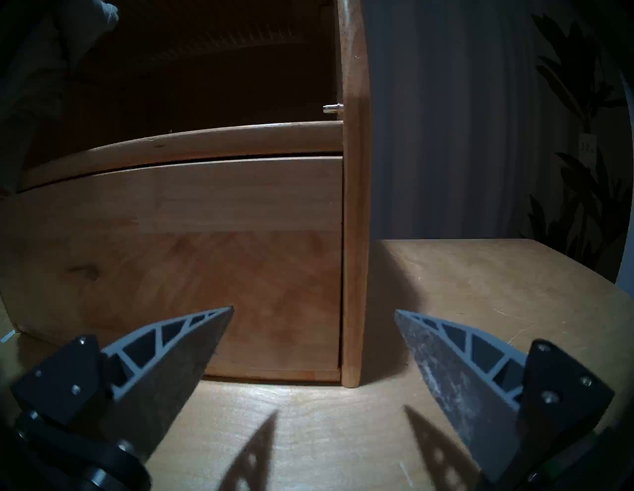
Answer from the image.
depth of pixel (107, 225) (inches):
5.1
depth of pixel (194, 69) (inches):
12.6
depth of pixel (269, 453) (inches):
4.7
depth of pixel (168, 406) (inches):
2.5
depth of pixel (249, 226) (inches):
5.0
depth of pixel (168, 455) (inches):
4.3
